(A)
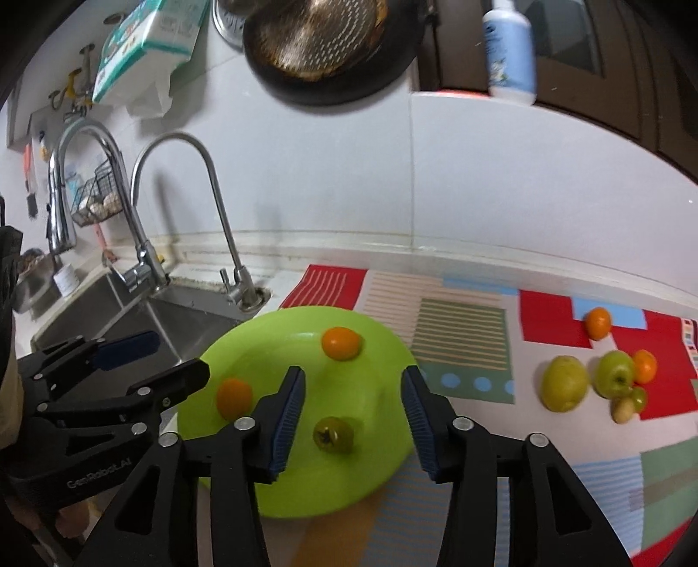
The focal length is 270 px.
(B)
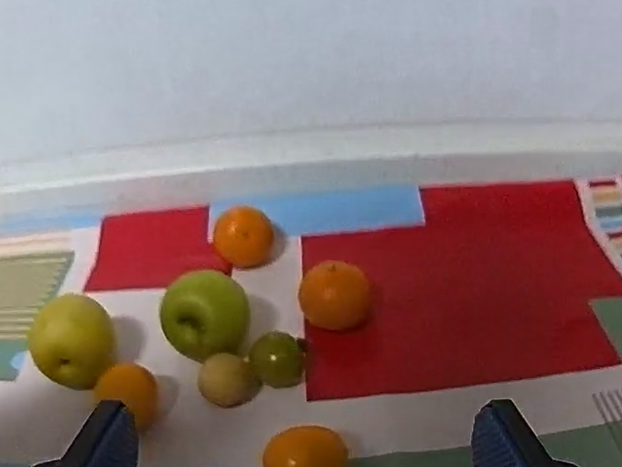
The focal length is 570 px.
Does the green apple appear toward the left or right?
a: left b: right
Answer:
a
